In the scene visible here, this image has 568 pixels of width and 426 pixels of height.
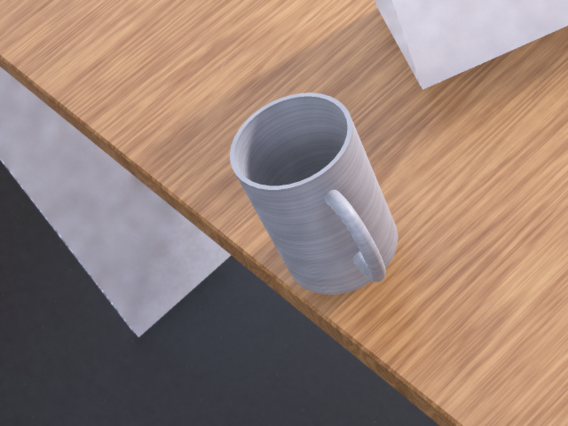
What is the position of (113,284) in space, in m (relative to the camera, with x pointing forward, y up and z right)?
(1.900, -0.120, -0.288)

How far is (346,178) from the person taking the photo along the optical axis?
0.67m

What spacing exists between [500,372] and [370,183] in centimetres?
13.8

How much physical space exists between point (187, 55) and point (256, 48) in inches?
2.46

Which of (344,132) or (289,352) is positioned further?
(289,352)

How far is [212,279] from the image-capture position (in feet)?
6.64

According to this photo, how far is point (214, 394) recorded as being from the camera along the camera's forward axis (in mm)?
1863

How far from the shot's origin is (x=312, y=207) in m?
0.67

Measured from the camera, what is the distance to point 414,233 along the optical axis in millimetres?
742

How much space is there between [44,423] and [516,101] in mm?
1363

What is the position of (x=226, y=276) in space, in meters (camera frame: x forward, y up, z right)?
(2.018, -0.113, -0.102)

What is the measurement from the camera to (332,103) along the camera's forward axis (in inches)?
27.11

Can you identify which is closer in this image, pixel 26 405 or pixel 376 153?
pixel 376 153

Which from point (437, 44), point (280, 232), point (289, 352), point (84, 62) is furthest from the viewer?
point (289, 352)

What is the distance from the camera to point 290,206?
66.6 cm

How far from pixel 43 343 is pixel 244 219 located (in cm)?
134.6

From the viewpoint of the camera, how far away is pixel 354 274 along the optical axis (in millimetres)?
718
